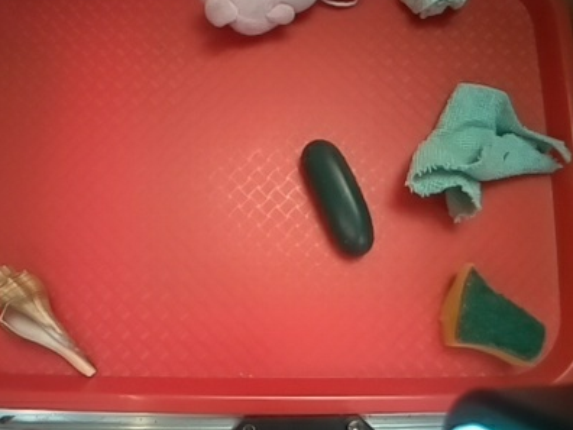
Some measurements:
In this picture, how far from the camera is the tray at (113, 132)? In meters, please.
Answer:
0.308
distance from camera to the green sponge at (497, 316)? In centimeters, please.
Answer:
27.0
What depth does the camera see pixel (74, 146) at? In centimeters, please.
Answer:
30.6
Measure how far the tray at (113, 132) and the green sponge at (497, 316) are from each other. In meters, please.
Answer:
0.259
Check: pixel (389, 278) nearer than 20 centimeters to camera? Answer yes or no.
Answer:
No
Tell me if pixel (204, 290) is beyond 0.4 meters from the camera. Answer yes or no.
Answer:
No
